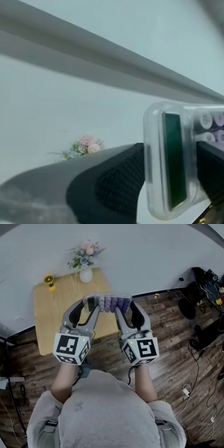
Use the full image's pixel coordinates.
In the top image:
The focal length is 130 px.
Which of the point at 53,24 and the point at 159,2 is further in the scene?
the point at 159,2

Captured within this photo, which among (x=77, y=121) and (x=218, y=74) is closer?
(x=77, y=121)

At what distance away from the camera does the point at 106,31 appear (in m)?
0.52

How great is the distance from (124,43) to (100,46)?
119 millimetres

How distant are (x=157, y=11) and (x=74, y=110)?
2.571 feet

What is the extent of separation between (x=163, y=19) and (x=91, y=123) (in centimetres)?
80.3

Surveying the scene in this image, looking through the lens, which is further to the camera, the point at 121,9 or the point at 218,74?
the point at 218,74

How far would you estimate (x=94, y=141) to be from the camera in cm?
52.7

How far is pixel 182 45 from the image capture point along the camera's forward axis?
810 millimetres

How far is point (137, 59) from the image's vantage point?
25.96 inches

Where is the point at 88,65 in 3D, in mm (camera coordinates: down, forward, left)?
(-224, 661, 128)

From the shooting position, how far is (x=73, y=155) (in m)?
0.44

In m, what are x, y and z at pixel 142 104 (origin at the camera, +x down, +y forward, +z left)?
(-0.042, 0.823, -0.183)

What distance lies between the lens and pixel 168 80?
936mm

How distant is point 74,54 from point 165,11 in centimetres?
72.8

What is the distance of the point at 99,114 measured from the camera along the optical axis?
0.69 metres

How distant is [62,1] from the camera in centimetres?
42.7
